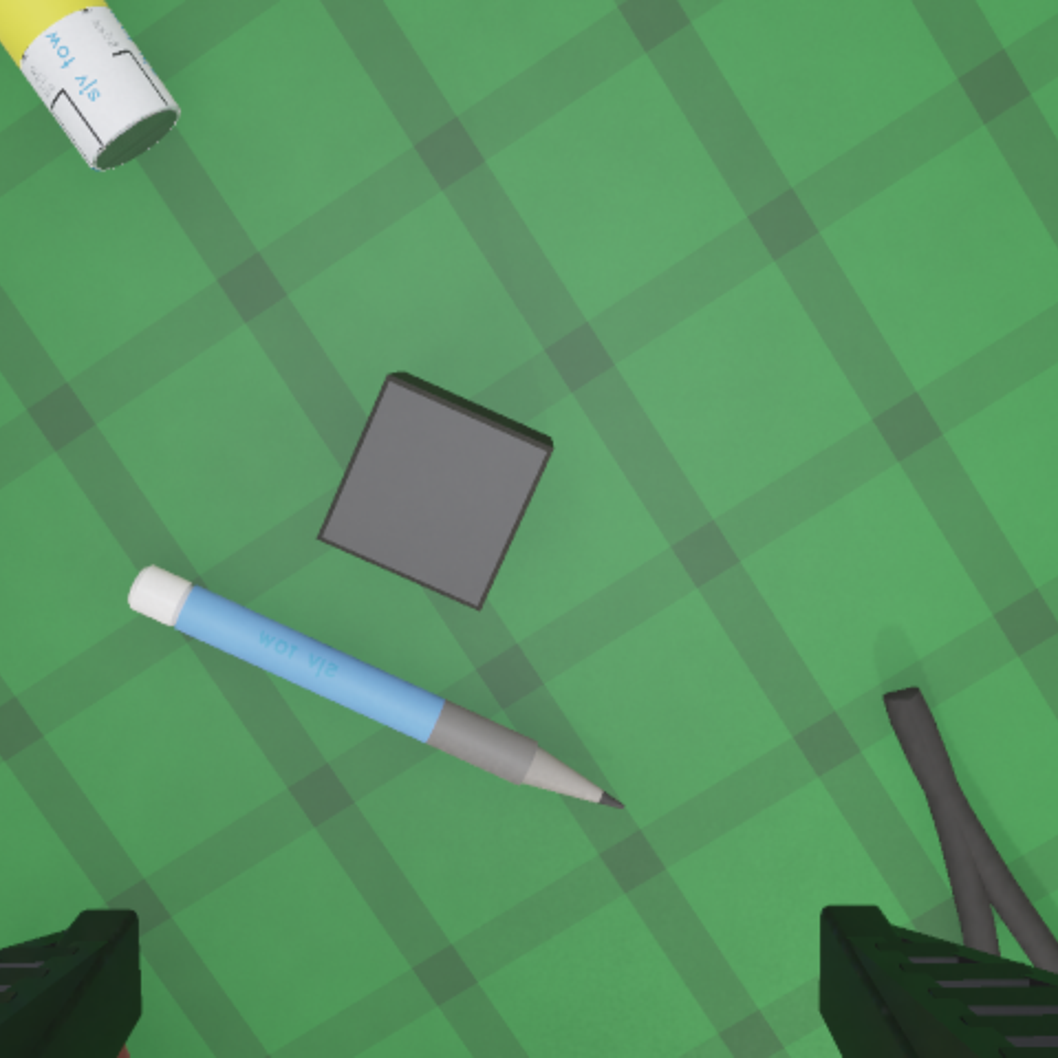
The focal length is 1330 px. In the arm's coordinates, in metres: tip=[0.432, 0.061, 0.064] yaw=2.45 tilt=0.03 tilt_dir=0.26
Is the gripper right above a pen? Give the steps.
Pen: at (355, 684)
Where the gripper would land: (503, 669)
Gap right in the image: about -0.027 m
Gap up in the image: about 0.000 m
Image right, in the arm's axes = (cos(yaw), sin(yaw)) = (cos(2.45), sin(2.45)) = (-0.770, 0.638)
Image up, in the arm's axes = (-sin(yaw), cos(yaw)) = (-0.638, -0.770)
Move = gap right * image right + gap up * image up = -0.027 * (-0.770, 0.638) + 0.000 * (-0.638, -0.770) = (0.021, -0.017) m
New position = tip + move = (0.432, 0.061) + (0.021, -0.017) = (0.453, 0.044) m
Length of the move = sqrt(0.021^2 + (-0.017)^2) = 0.027 m
Lined up (within 0.02 m)? 0.027 >= 0.02, so no
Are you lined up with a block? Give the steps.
Block: at (435, 488)
Where the gripper would land: (503, 669)
Gap right in the image: about -0.010 m
Gap up in the image: about 0.037 m
Image right, in the arm's axes = (cos(yaw), sin(yaw)) = (cos(2.45), sin(2.45)) = (-0.770, 0.638)
Image up, in the arm's axes = (-sin(yaw), cos(yaw)) = (-0.638, -0.770)
Move = gap right * image right + gap up * image up = -0.010 * (-0.770, 0.638) + 0.037 * (-0.638, -0.770) = (-0.016, -0.035) m
New position = tip + move = (0.432, 0.061) + (-0.016, -0.035) = (0.416, 0.026) m
Length of the move = sqrt((-0.016)^2 + (-0.035)^2) = 0.038 m
Lined up (within 0.02 m)? 0.038 >= 0.02, so no
